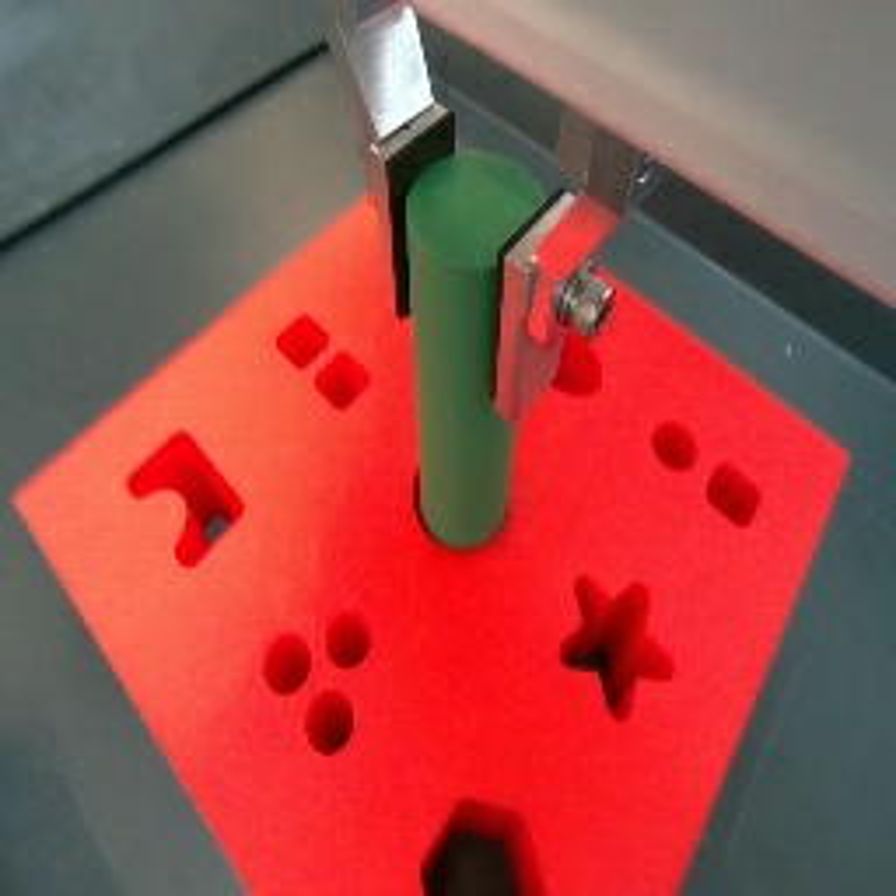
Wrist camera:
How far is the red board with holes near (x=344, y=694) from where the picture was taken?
0.169 meters.
